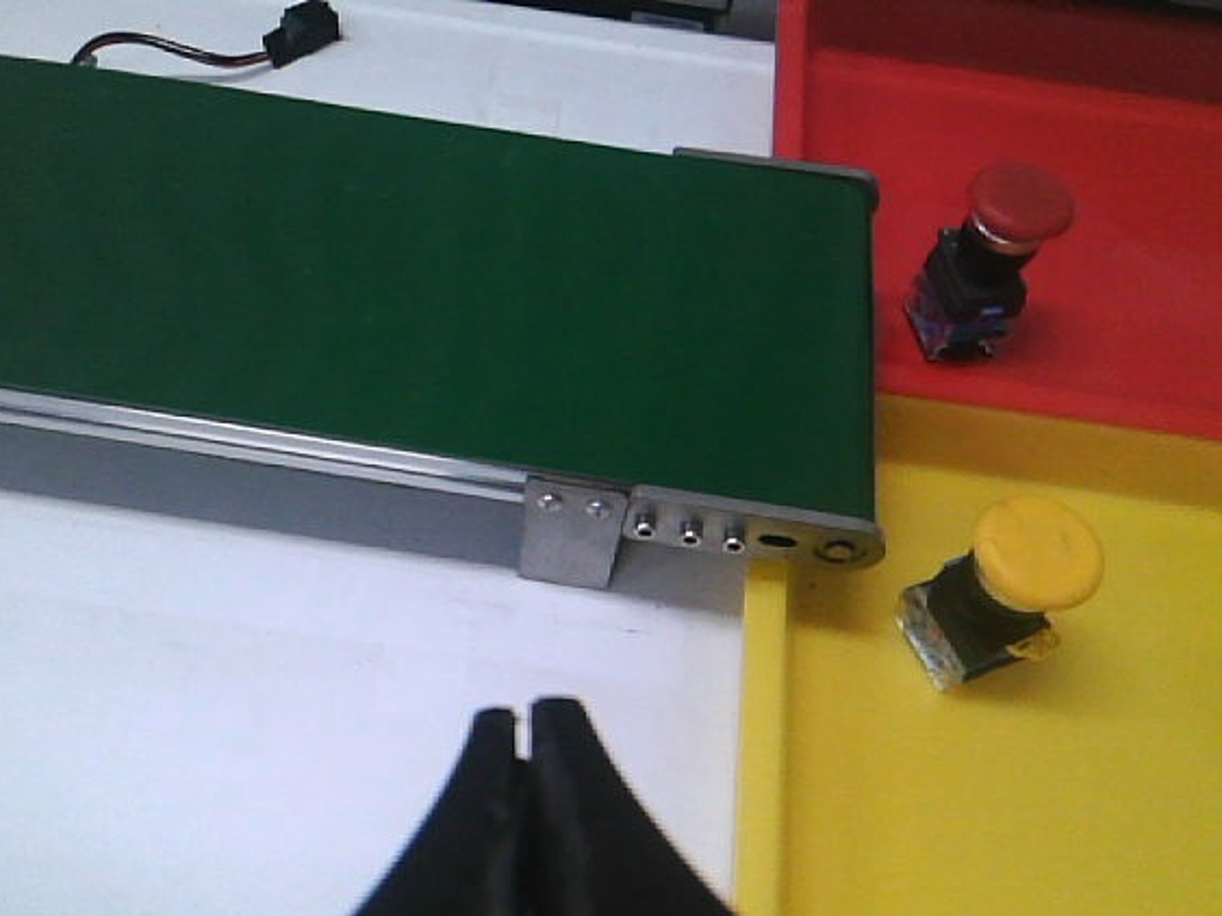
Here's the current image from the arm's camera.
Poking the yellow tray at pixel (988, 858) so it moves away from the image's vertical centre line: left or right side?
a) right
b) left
b

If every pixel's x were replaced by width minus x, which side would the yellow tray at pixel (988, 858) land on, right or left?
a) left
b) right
a

